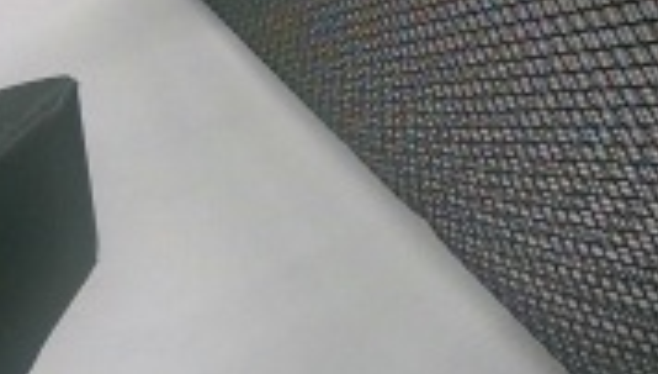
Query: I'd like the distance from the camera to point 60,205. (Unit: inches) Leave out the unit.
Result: 3.6
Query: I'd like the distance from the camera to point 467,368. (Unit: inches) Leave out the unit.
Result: 7.9
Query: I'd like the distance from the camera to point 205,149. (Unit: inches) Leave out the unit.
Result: 10.7
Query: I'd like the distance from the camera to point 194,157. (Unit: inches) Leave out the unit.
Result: 10.7
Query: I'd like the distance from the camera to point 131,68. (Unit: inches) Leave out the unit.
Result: 12.3
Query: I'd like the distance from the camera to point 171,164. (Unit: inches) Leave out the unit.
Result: 10.6
